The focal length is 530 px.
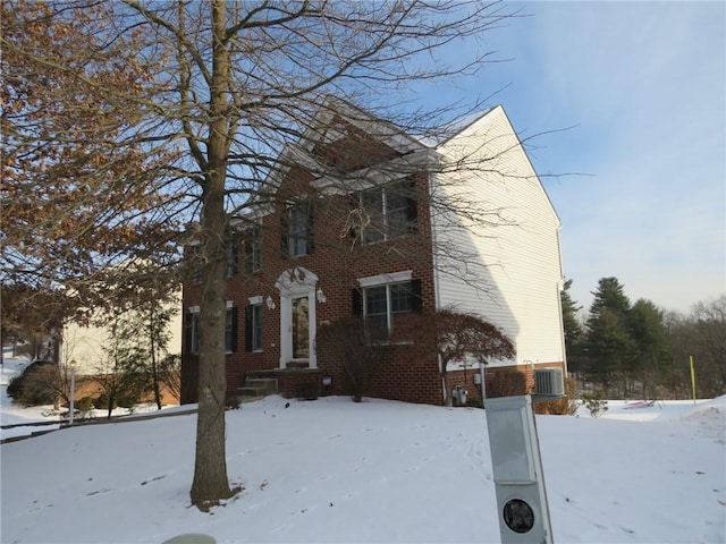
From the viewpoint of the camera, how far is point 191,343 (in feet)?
65.0

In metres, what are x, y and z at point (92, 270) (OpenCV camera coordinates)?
(-3.24, -0.02, 6.30)

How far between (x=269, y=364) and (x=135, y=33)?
11040 mm

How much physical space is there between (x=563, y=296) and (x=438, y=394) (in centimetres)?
3902

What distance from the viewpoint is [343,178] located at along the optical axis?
5980mm

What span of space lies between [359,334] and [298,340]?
4.38m

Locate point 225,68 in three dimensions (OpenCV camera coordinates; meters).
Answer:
(-1.70, -2.51, 6.49)

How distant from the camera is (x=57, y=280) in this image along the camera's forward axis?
18.3 feet

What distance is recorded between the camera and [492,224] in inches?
239

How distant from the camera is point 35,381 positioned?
23.6 meters

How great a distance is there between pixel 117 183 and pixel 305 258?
10110mm

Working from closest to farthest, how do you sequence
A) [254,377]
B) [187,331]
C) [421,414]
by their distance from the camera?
[421,414]
[254,377]
[187,331]

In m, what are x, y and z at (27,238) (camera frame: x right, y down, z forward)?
(-3.50, -0.35, 5.50)

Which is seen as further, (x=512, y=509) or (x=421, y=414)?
(x=421, y=414)

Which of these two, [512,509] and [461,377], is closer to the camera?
[512,509]

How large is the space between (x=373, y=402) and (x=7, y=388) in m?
23.3

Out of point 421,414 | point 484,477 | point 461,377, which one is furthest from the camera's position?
point 461,377

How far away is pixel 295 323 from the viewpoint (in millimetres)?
16500

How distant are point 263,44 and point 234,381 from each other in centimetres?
1296

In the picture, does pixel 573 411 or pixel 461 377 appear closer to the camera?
pixel 461 377

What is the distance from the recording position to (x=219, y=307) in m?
6.36

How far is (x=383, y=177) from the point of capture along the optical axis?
6555mm

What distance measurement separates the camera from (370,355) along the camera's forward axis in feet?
41.4
